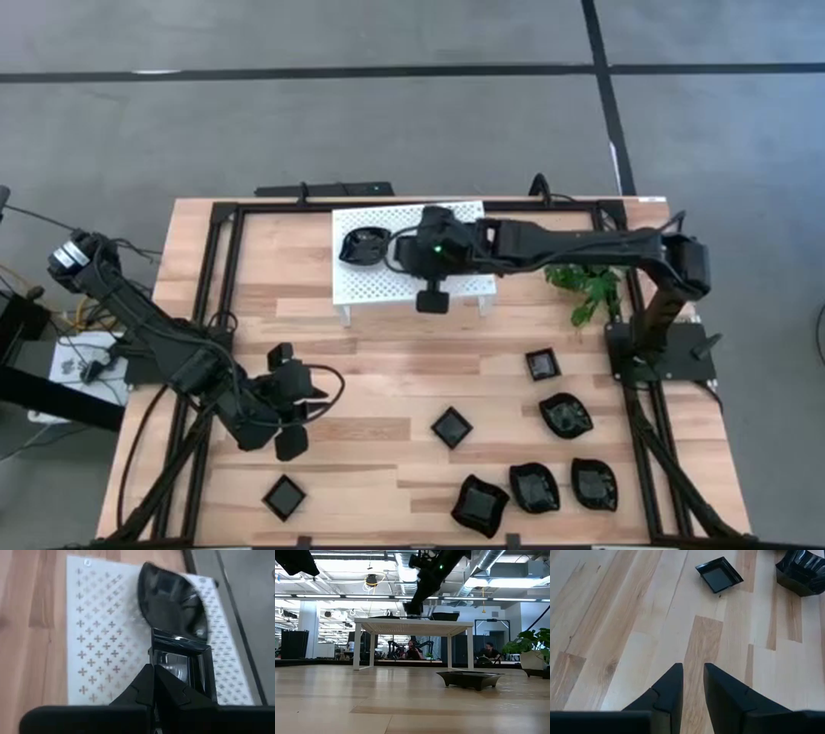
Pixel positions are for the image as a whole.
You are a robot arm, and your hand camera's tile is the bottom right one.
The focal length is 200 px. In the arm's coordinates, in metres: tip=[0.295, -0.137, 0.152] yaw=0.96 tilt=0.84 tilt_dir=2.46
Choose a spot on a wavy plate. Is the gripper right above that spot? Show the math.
Wavy plate: pixel (809, 569)
Going straight down, the gripper lands at: (675, 713)
Offset right in the picture ≈ 0.233 m
Offset up in the picture ≈ 0.236 m
Picture right, in the arm's axes = (cos(yaw), sin(yaw)) = (cos(0.96), sin(0.96)) = (0.574, 0.819)
Picture up, in the arm's axes = (-sin(yaw), cos(yaw)) = (-0.819, 0.574)
Move = offset right × picture right + offset up × picture up = 0.233 × (0.574, 0.819) + 0.236 × (-0.819, 0.574) = (-0.060, 0.326) m
Target = tip + move = (0.295, -0.137) + (-0.060, 0.326) = (0.235, 0.189) m
Length of the move = √((-0.060)² + 0.326²) = 0.331 m
Lined up (within 0.02 m)? 0.331 ≥ 0.02, so no
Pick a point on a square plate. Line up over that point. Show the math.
Square plate: pixel (719, 575)
Going straight down, the gripper lands at: (675, 713)
Offset right in the picture ≈ 0.076 m
Offset up in the picture ≈ 0.229 m
Picture right, in the arm's axes = (cos(yaw), sin(yaw)) = (cos(0.96), sin(0.96)) = (0.574, 0.819)
Picture up, in the arm's axes = (-sin(yaw), cos(yaw)) = (-0.819, 0.574)
Move = offset right × picture right + offset up × picture up = 0.076 × (0.574, 0.819) + 0.229 × (-0.819, 0.574) = (-0.144, 0.194) m
Target = tip + move = (0.295, -0.137) + (-0.144, 0.194) = (0.151, 0.057) m
Length of the move = √((-0.144)² + 0.194²) = 0.242 m
Lined up already (within 0.02 m)? 0.242 ≥ 0.02, so no
